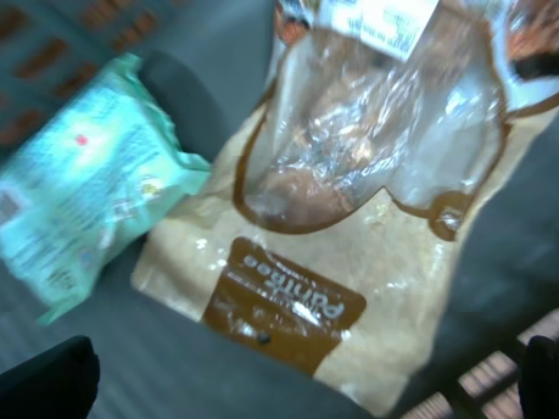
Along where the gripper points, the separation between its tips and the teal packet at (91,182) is 4.0 in.
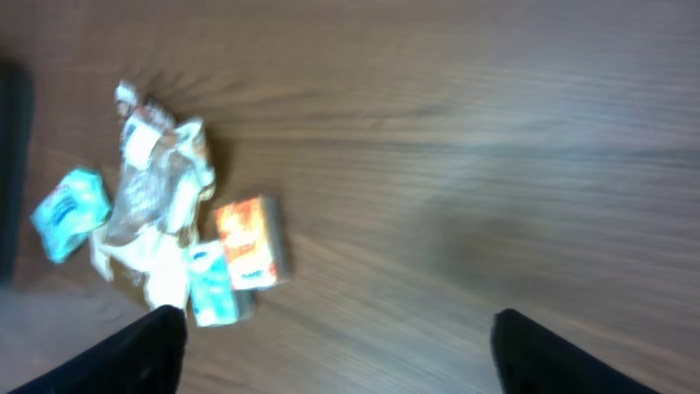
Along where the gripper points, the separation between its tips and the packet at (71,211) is 11.1 in.
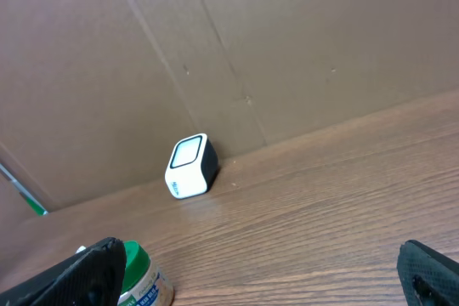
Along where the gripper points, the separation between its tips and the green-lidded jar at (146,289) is 5.7 in.
